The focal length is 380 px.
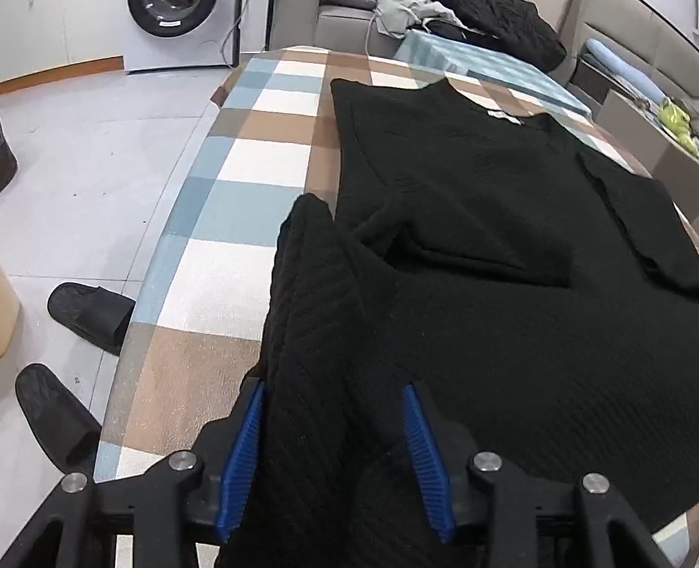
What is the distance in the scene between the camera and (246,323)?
208 mm

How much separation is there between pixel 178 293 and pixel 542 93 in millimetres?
1429

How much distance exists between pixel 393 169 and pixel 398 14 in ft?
5.287

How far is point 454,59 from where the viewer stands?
3.738 feet

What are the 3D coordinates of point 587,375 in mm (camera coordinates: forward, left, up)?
(194, -147, -54)

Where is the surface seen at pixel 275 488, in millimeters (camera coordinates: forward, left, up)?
(100, 22, -62)

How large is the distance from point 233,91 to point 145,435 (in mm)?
416

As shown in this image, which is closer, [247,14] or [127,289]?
[127,289]

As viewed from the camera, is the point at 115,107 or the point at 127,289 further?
the point at 115,107

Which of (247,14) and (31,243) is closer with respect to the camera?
(31,243)

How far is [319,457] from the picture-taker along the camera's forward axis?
0.113m

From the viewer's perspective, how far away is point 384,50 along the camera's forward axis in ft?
5.175

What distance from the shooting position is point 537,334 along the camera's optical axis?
209 mm

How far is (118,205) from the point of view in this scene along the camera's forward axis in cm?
100.8

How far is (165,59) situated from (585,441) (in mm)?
2386

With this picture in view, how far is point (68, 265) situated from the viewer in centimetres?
83.2

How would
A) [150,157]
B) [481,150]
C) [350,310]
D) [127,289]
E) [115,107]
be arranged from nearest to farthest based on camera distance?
[350,310], [481,150], [127,289], [150,157], [115,107]

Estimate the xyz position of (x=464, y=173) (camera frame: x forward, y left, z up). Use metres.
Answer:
(0.332, -0.108, 0.104)

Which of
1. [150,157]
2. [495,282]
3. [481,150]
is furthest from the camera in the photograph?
[150,157]

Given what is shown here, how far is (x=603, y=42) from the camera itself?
1925 mm

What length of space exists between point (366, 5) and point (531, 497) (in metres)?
2.104

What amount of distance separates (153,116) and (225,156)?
146.8 centimetres

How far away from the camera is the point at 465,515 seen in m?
0.062
